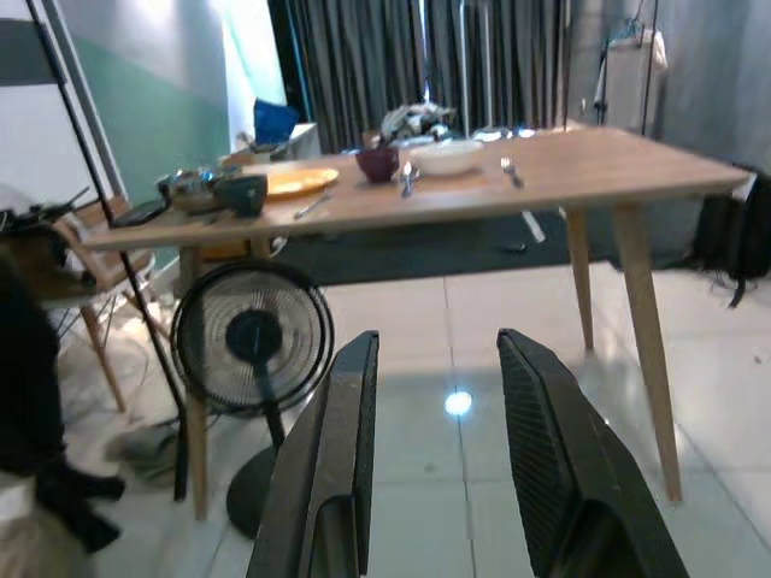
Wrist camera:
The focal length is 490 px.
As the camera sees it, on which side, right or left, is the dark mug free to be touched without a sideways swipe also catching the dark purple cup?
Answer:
left
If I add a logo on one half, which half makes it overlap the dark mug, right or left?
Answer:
left
